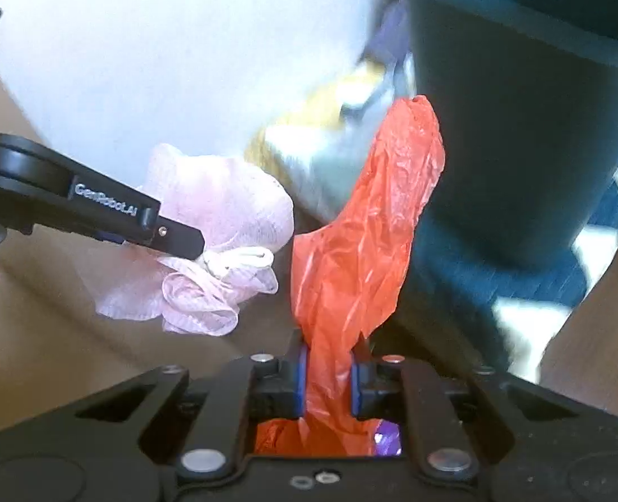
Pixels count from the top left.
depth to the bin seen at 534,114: 24.5 cm
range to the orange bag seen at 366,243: 12.6 cm
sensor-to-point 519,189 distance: 31.4 cm
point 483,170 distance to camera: 33.5 cm
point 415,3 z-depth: 25.9 cm
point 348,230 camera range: 13.0 cm
